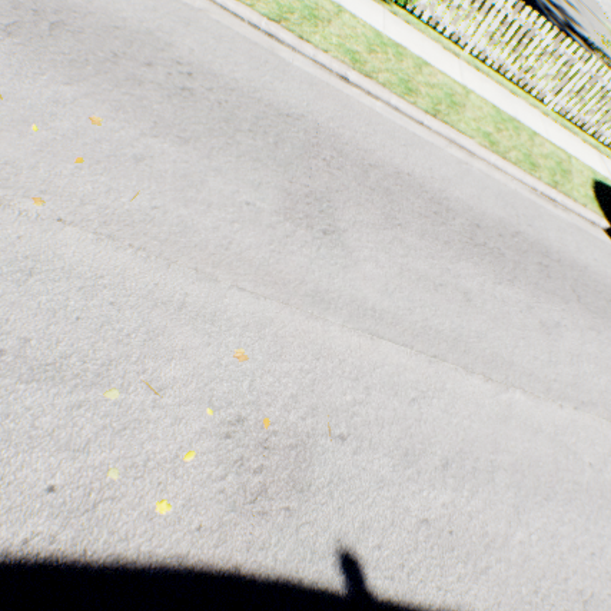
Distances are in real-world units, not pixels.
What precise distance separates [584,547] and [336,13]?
8217 millimetres

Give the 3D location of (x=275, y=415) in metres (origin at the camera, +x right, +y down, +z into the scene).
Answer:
(-0.21, 0.82, 3.36)

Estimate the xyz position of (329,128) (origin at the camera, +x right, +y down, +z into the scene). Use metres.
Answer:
(0.34, -2.22, 5.91)

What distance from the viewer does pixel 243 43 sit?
613cm

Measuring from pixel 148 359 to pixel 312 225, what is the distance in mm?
2225

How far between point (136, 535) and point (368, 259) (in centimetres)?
324

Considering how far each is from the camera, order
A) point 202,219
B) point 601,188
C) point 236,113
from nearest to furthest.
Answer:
point 202,219, point 236,113, point 601,188

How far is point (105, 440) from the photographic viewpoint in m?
2.84

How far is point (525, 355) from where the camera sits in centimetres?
504

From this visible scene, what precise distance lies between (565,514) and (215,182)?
178 inches

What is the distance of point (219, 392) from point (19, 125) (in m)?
2.65

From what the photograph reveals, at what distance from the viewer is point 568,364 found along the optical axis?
5.31m

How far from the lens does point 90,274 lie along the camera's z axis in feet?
11.2

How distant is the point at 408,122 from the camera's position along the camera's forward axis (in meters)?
7.02

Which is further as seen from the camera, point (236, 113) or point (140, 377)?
point (236, 113)

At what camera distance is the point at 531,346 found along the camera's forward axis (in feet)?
17.0

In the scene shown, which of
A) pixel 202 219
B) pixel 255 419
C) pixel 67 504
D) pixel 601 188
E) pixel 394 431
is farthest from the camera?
pixel 601 188

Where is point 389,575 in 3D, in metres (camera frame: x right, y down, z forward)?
(0.59, 1.87, 3.02)

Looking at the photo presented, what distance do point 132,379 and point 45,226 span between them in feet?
4.30

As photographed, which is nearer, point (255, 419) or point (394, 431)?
point (255, 419)

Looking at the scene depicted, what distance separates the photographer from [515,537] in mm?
3602

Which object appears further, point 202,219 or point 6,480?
point 202,219

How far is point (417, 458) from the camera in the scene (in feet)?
12.0
